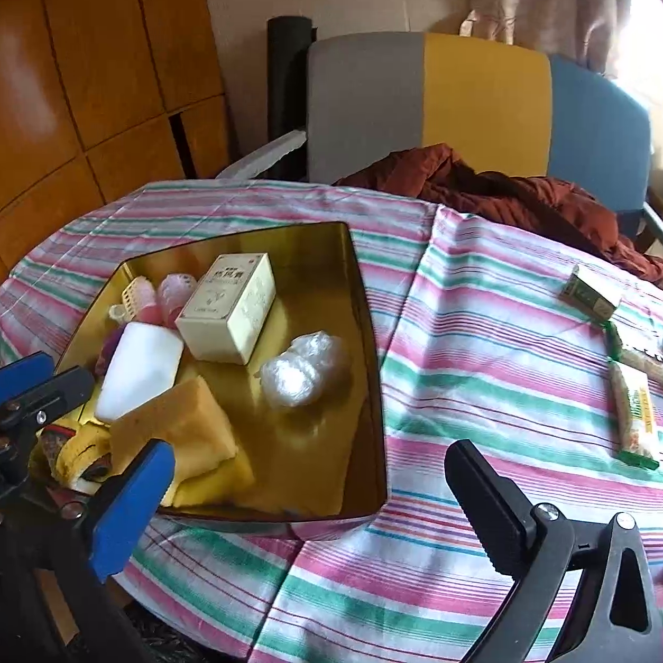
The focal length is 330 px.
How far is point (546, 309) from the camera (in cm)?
27.9
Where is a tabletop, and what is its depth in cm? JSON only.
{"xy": [496, 346], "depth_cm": 25.4}
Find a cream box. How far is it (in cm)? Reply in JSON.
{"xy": [229, 306], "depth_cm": 25.1}
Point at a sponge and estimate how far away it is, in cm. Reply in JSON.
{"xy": [173, 431], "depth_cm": 16.9}
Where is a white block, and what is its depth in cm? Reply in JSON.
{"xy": [141, 370], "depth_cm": 24.5}
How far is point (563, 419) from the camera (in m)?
0.20
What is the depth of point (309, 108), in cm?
84.7
